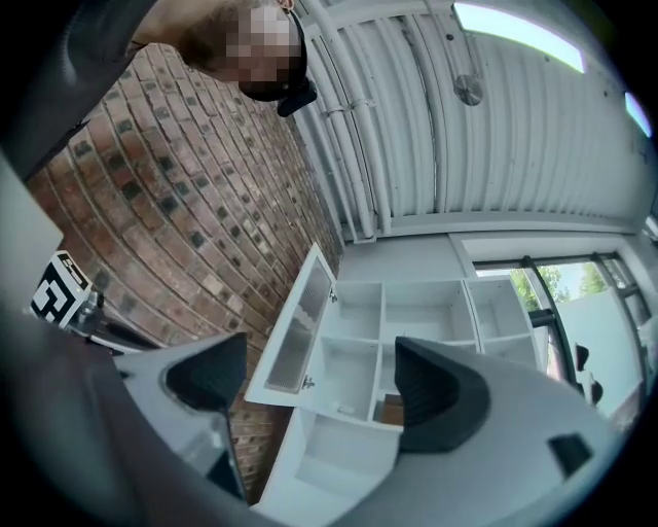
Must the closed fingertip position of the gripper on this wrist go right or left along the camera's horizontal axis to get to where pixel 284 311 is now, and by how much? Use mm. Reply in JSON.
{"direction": "left", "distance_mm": 131}

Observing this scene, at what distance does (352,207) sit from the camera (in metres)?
1.51

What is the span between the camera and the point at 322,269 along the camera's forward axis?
750 millimetres

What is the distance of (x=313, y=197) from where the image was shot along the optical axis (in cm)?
97.9

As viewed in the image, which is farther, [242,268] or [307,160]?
[307,160]

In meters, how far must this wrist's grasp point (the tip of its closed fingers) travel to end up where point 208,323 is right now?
0.44

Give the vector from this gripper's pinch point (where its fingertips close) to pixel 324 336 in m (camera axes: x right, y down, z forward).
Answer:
(0.001, 0.287, 0.566)

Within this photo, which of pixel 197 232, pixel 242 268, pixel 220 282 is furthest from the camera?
pixel 242 268

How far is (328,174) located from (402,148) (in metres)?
0.67

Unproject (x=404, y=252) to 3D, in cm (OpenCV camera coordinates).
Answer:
(70.9, -8.3, 130.9)

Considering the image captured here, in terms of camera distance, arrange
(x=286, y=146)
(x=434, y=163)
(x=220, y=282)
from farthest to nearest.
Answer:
(x=434, y=163) → (x=286, y=146) → (x=220, y=282)

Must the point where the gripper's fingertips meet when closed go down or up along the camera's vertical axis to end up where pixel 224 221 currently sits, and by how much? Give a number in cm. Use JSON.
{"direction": "up", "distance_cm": 17.9}

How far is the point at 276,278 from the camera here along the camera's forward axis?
0.64 metres

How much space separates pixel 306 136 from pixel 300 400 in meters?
1.48

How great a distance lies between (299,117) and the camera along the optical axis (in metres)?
0.81

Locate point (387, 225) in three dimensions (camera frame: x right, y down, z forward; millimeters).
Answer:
(485, -285, 1167)

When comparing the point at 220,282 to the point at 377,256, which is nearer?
the point at 220,282

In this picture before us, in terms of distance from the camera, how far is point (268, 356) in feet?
1.33

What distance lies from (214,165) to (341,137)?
30.62 inches

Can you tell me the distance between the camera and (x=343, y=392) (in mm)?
642

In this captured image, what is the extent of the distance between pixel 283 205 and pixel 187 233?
1.479 ft

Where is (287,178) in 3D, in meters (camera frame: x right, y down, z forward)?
(-0.197, -0.427, 0.730)

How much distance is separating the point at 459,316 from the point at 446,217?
1076mm

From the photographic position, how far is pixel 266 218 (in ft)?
1.97

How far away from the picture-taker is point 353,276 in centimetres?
130.8

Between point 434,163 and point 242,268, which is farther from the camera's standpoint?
point 434,163

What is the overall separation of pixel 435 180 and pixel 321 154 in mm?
1048
